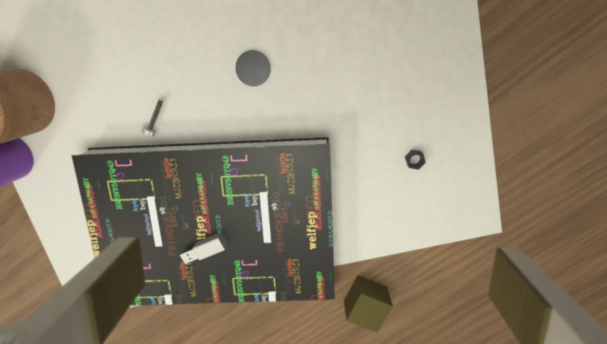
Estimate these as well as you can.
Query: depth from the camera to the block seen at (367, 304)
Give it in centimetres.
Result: 30.8
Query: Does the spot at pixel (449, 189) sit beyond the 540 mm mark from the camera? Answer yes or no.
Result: no
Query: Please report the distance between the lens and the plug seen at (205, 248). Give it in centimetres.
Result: 28.9
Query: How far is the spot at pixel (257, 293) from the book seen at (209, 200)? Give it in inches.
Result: 3.3
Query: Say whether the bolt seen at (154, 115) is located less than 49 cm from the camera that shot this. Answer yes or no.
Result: yes
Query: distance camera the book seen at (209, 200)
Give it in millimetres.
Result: 290
